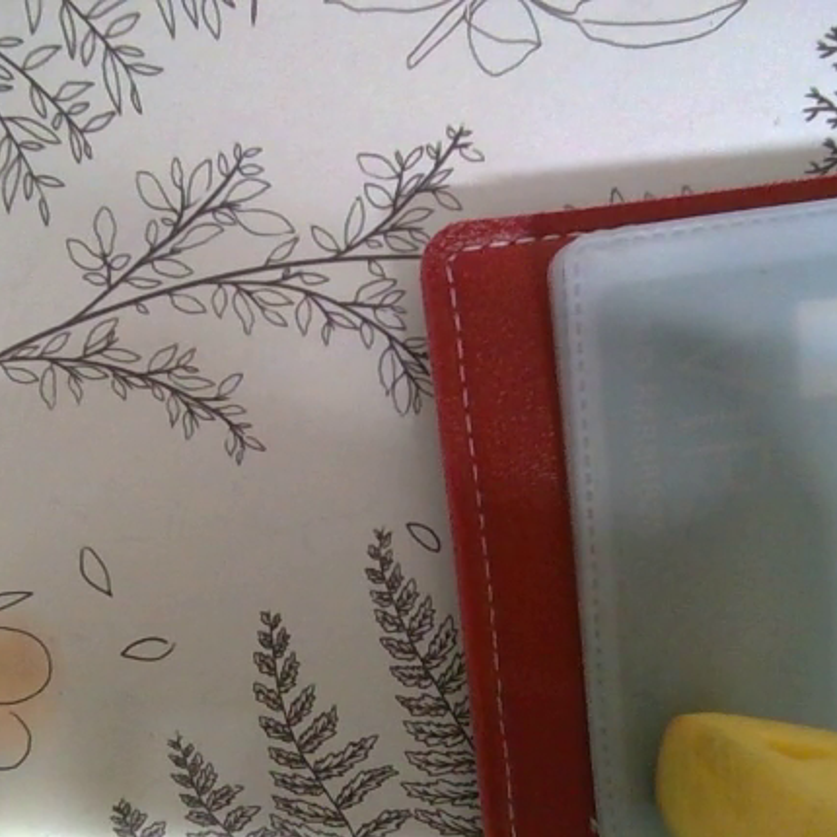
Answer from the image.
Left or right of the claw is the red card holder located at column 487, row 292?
Going by the photo, right.
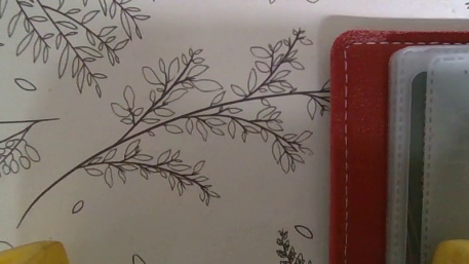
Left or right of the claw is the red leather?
Going by the photo, right.
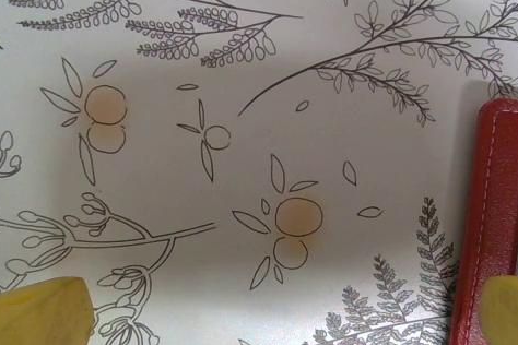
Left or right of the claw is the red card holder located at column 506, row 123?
Going by the photo, right.
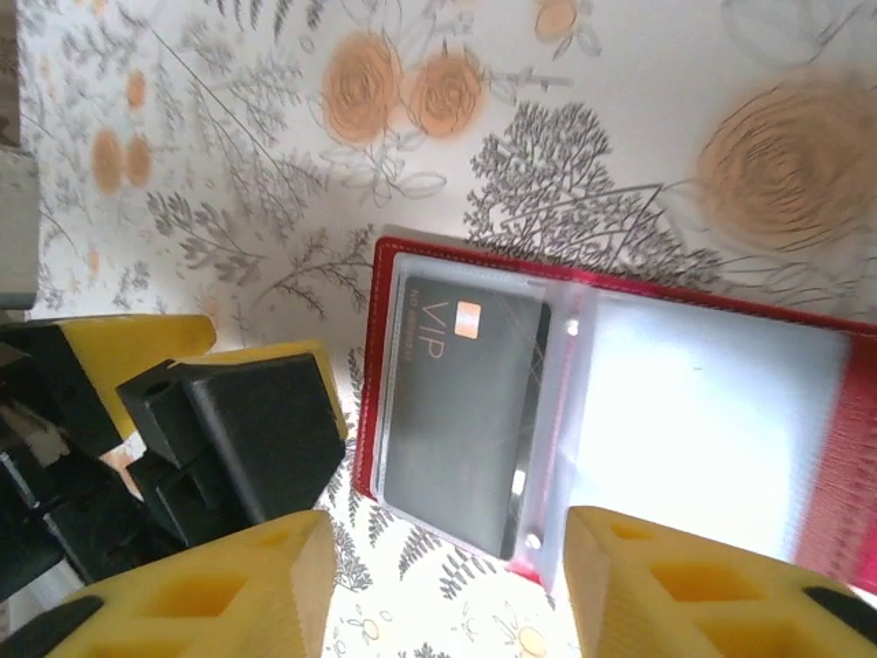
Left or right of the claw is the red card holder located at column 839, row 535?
Going by the photo, right.
